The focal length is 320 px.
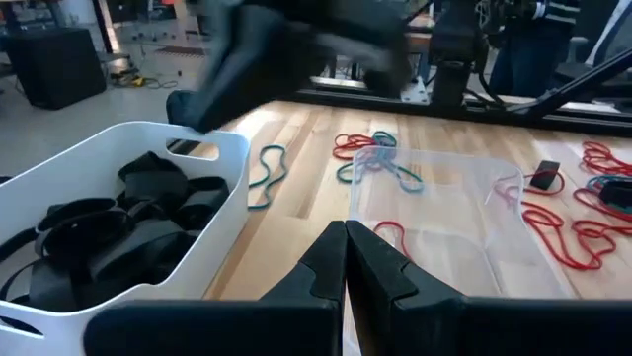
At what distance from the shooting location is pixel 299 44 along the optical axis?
17.2cm

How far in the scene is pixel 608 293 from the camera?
0.841 feet

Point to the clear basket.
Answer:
(445,232)

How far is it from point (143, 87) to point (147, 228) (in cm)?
359.9

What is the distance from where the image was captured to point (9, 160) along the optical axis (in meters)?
1.995

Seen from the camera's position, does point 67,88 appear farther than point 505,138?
Yes

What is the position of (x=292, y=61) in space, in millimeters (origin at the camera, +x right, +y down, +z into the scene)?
(-14, -67, 180)

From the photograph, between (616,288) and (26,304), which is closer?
(26,304)

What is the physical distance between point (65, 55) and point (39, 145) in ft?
3.291

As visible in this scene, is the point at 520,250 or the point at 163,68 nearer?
the point at 520,250

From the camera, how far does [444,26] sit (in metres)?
0.489

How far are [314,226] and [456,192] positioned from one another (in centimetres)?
17.8

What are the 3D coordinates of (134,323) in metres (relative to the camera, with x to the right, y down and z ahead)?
(-0.020, 0.016, 0.035)

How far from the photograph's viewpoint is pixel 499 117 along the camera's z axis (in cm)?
54.8

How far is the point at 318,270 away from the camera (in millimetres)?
69

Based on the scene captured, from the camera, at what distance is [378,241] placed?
0.087 m

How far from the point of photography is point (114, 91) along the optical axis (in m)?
3.131

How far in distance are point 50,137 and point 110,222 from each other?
2.740 m

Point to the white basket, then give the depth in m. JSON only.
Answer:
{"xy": [213, 214], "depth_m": 0.240}
